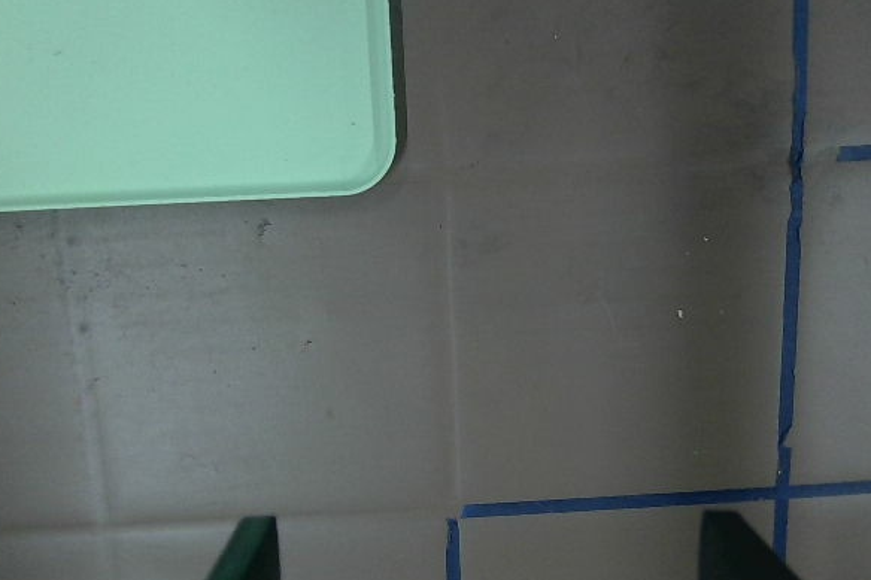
**Question:** Could you work out how far sideways the hand needs to shift to line up with the rectangular mint-green tray at (x=143, y=63), in cm?
**Answer:** left 19.5

**Question:** Along the gripper's forward direction, how far do the fingertips have left to the rectangular mint-green tray at (x=143, y=63), in cm?
**Answer:** 28.6

**Question:** What vertical jog, in the gripper's frame, puts the fingertips in line with the rectangular mint-green tray at (x=143, y=63), in cm?
**Answer:** up 16.5

